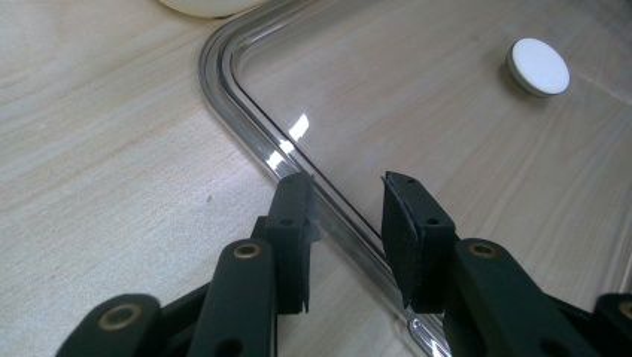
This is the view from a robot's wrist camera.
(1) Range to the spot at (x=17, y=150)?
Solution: Around 97 millimetres.
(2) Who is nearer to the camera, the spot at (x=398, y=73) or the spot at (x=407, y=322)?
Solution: The spot at (x=407, y=322).
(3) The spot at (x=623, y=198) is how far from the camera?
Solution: Around 176 millimetres.
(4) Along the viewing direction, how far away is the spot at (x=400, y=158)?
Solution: Around 139 millimetres.
